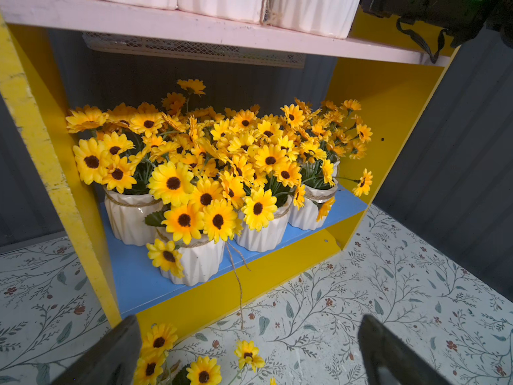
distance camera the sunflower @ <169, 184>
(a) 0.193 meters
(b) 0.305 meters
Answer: a
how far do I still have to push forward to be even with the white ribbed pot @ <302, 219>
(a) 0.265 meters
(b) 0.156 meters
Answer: a
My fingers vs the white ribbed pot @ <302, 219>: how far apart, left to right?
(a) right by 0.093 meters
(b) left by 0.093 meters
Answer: a
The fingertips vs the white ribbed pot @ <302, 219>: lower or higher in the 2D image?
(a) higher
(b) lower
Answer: b
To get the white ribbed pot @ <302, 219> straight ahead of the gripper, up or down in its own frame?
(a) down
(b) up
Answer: a
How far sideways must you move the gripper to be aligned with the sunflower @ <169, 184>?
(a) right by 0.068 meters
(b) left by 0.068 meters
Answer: b
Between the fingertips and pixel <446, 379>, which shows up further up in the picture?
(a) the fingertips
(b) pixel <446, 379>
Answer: a
